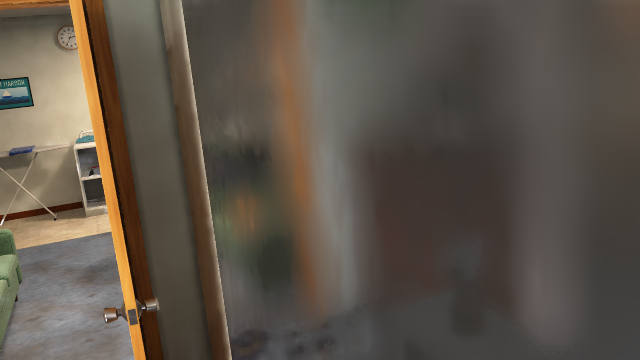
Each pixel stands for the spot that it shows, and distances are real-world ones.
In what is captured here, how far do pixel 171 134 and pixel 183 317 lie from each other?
0.927 meters

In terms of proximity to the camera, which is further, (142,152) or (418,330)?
(142,152)

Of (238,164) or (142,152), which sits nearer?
(238,164)

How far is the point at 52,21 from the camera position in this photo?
6953 mm

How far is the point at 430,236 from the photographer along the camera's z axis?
20.7cm

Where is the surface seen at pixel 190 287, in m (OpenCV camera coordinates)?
(-0.651, 0.540, 2.862)

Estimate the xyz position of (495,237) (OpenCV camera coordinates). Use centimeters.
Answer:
(5.3, 1.7, 17.3)

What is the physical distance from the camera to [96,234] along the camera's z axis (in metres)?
6.192

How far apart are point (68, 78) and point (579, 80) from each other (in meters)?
7.797

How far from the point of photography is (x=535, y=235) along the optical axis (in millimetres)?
157

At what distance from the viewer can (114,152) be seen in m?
2.600

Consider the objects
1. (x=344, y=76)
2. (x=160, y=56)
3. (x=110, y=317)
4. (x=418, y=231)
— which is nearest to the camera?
(x=418, y=231)

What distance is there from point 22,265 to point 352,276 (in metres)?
5.911

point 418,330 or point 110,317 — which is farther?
point 110,317

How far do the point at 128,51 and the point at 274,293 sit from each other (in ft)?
7.825

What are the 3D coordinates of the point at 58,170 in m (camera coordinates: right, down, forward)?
(-3.339, -0.121, 7.273)

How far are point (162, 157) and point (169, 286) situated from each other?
646 mm

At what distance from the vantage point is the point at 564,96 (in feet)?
0.456

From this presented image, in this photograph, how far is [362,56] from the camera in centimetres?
23.2

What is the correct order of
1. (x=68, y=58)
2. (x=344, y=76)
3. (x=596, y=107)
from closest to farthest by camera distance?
(x=596, y=107), (x=344, y=76), (x=68, y=58)

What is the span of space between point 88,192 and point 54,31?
2.048 metres

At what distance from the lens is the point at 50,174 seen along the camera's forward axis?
23.772ft

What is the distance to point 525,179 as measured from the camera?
0.514ft
